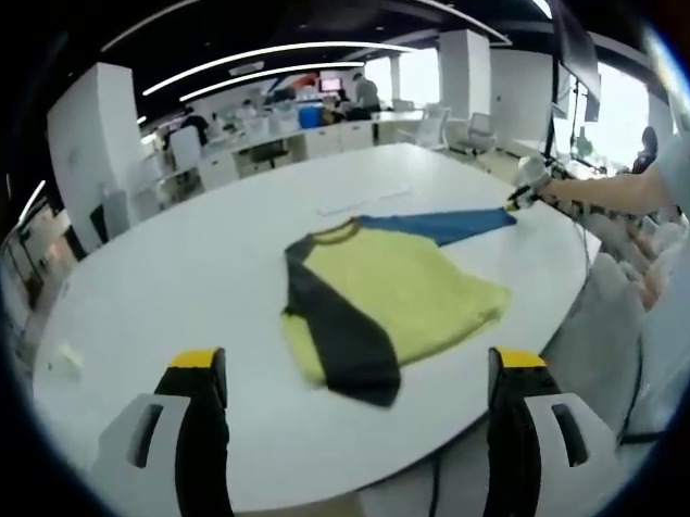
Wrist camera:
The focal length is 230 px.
camera-nearest of the blue sleeve near <438, 225> and the spot at pixel <449, 97> - the blue sleeve near <438, 225>
camera-nearest of the shirt near <394, 291> and the spot at pixel <465, 379> - the spot at pixel <465, 379>
camera-nearest of the spot at pixel <492, 127> and the spot at pixel <363, 91> - the spot at pixel <492, 127>
camera-nearest of the spot at pixel <198, 184> and the spot at pixel <286, 67> - the spot at pixel <198, 184>
d(the shirt near <394, 291>, the spot at pixel <363, 91>) - 499cm
dist the spot at pixel <286, 67> to the blue sleeve near <438, 225> - 714cm
